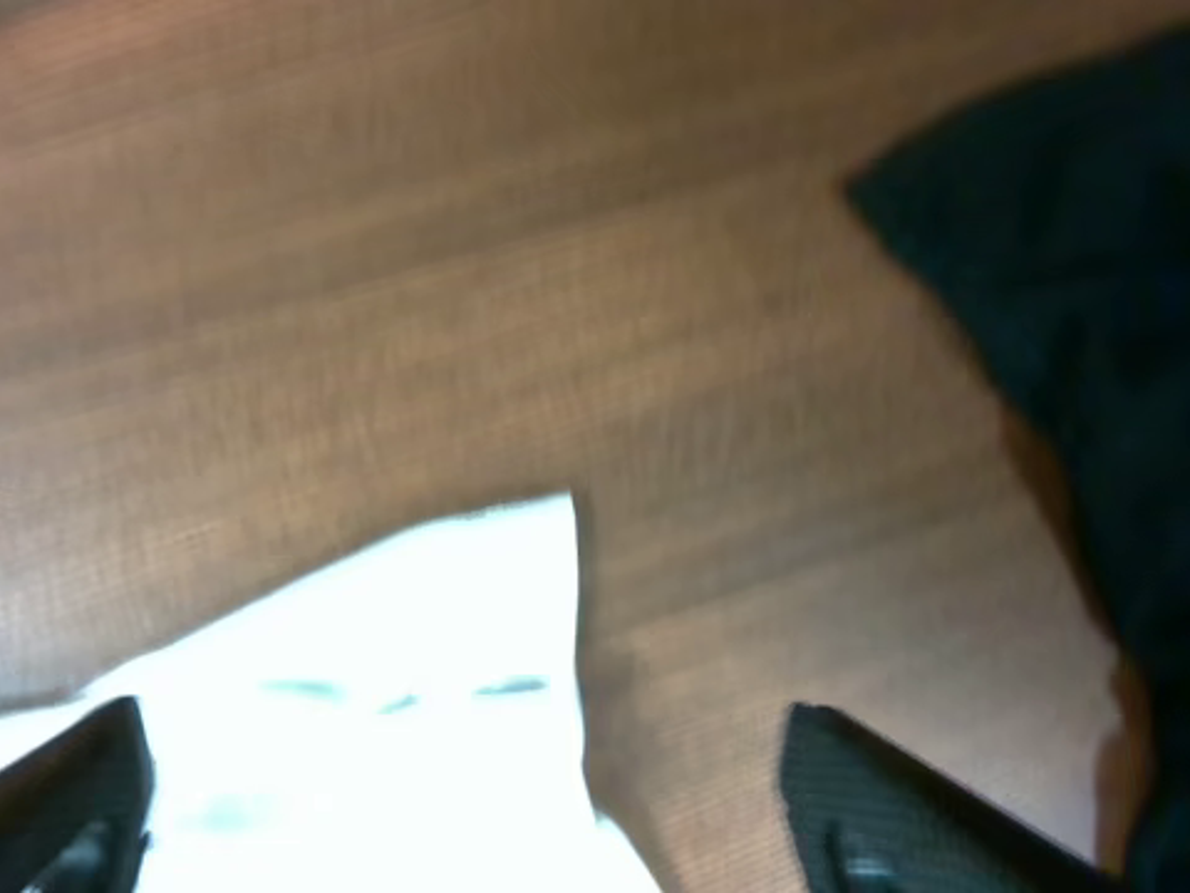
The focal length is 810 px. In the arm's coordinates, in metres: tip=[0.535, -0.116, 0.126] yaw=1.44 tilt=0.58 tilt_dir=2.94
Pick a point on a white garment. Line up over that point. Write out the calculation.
White garment: at (368, 723)
Where the gripper would land: (464, 637)
Error right in the image ≈ -0.027 m
Error up in the image ≈ -0.024 m
Image right, in the arm's axes = (cos(yaw), sin(yaw)) = (cos(1.44), sin(1.44)) = (0.130, 0.991)
Image up, in the arm's axes = (-sin(yaw), cos(yaw)) = (-0.991, 0.130)
Move = error right * image right + error up * image up = -0.027 * (0.130, 0.991) + (-0.024) * (-0.991, 0.130) = (0.020, -0.030) m
Target = tip + move = (0.535, -0.116) + (0.020, -0.030) = (0.555, -0.146) m
Length of the move = sqrt(0.020^2 + (-0.030)^2) = 0.036 m
Already lined up (within 0.02 m)? 0.036 >= 0.02, so no
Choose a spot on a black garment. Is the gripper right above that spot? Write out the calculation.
Black garment: at (1077, 207)
Where the gripper would land: (464, 637)
Error right in the image ≈ 0.187 m
Error up in the image ≈ 0.129 m
Image right, in the arm's axes = (cos(yaw), sin(yaw)) = (cos(1.44), sin(1.44)) = (0.130, 0.991)
Image up, in the arm's axes = (-sin(yaw), cos(yaw)) = (-0.991, 0.130)
Move = error right * image right + error up * image up = 0.187 * (0.130, 0.991) + 0.129 * (-0.991, 0.130) = (-0.104, 0.202) m
Target = tip + move = (0.535, -0.116) + (-0.104, 0.202) = (0.431, 0.086) m
Length of the move = sqrt((-0.104)^2 + 0.202^2) = 0.227 m
Lined up (within 0.02 m)? 0.227 >= 0.02, so no
